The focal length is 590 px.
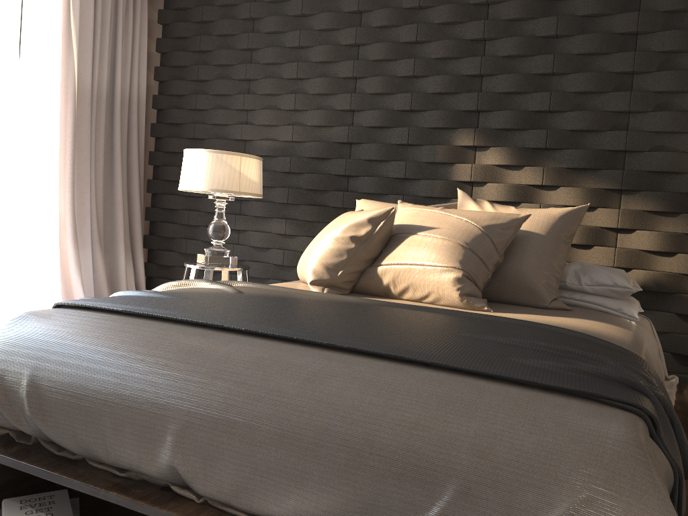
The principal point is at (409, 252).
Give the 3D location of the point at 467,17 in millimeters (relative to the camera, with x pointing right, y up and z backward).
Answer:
(333, 1324, -3329)

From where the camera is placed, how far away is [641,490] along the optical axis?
1.04 m

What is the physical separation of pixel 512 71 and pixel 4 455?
2.81 meters

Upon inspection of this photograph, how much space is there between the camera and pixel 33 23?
3.34 m

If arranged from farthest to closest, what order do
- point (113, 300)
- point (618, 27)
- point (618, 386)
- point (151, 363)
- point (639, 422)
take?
point (618, 27) > point (113, 300) > point (151, 363) > point (618, 386) > point (639, 422)

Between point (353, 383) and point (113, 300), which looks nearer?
point (353, 383)

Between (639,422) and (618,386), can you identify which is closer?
(639,422)

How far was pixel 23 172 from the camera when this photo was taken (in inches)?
133

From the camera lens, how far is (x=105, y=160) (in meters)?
3.99

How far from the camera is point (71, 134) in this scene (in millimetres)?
3570

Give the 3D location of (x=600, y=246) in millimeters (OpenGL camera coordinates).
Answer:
(996, 27, -3065)

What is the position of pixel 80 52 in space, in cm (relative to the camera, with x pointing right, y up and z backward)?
(-205, 125, -368)

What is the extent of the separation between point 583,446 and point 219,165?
2600 millimetres

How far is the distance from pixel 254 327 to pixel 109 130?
308 centimetres

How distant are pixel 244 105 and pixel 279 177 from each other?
545mm

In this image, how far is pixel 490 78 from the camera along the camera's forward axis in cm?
330

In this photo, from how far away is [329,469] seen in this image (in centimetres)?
118

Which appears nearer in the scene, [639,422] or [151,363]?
[639,422]

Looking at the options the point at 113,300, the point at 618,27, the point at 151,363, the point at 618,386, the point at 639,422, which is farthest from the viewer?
the point at 618,27

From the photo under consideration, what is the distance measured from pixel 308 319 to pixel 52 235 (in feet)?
8.54

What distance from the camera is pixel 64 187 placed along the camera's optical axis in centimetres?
357

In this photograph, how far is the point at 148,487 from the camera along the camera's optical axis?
137 cm

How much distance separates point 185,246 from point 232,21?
1552 mm
